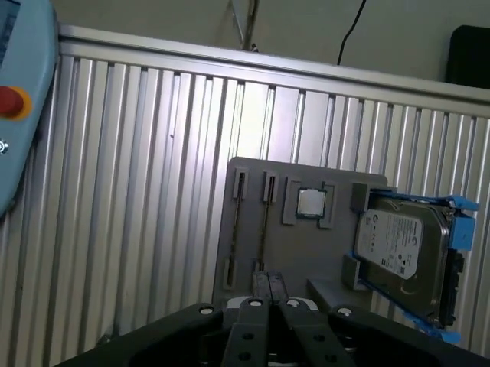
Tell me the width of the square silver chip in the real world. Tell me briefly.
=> Around 3 cm, I'd say.
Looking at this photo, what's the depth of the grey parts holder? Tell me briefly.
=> Around 38 cm.
